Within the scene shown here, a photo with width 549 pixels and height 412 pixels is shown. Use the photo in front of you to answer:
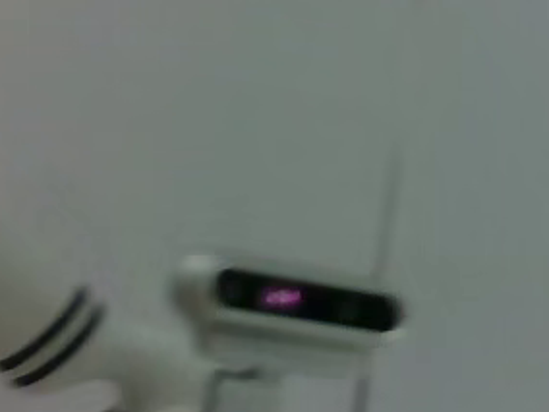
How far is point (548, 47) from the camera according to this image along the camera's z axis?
2.591ft

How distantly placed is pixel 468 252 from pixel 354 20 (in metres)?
0.175

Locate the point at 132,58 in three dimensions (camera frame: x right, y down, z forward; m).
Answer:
(-0.091, -0.094, 0.763)

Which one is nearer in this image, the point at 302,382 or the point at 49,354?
the point at 49,354

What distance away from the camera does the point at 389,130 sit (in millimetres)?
781

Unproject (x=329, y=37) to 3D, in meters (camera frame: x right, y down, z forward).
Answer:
(0.036, -0.111, 0.775)

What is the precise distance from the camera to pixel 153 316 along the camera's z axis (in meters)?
0.771

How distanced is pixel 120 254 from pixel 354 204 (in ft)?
0.516

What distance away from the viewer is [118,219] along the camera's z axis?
76.6 centimetres

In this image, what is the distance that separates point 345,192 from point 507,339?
0.153 meters

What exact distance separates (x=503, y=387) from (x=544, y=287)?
7.5cm

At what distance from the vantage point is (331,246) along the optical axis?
0.781 m

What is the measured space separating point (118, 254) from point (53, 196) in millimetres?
56

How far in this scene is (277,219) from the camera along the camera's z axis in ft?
2.547

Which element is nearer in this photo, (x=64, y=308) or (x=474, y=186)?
(x=64, y=308)

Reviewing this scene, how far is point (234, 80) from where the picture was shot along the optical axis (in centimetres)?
76.9

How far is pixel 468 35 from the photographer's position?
784 millimetres

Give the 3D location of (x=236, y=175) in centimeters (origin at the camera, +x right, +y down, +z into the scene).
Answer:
(-2.5, -2.0, 77.2)

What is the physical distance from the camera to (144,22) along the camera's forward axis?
2.504 feet

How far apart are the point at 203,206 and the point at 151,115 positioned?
68mm
